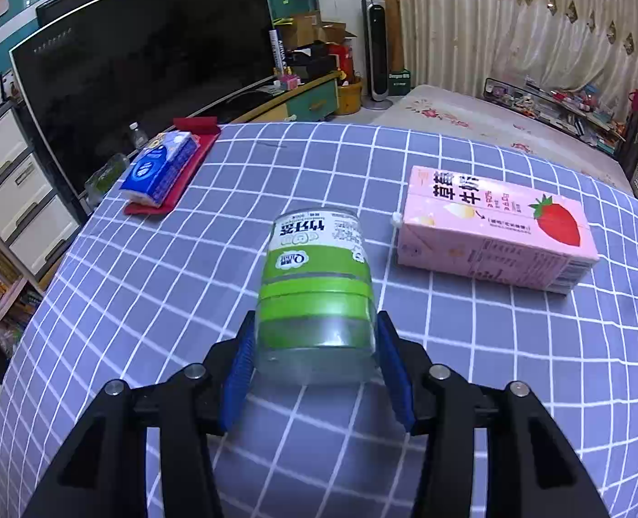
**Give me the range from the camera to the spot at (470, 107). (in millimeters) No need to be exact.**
1532

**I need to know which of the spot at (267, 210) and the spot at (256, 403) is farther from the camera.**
spot at (267, 210)

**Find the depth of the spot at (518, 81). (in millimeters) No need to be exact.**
1543

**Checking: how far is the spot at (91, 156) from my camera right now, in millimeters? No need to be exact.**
899

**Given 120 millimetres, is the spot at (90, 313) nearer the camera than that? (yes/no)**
no

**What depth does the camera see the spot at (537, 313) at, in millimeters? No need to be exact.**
125

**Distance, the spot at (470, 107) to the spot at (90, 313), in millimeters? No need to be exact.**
2143

